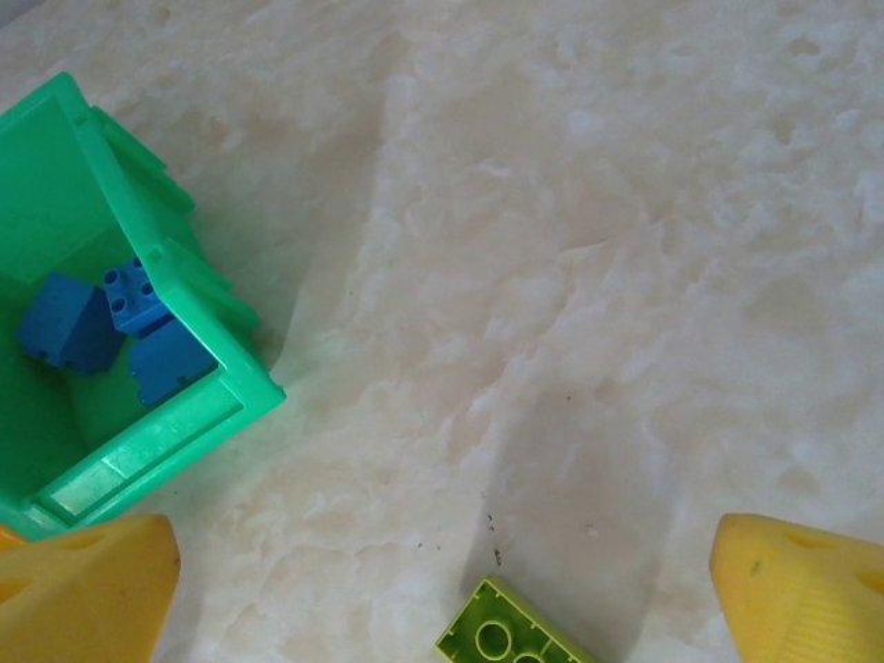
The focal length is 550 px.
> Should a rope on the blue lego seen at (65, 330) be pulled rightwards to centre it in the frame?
yes
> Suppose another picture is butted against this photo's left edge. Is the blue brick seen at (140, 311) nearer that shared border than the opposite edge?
yes
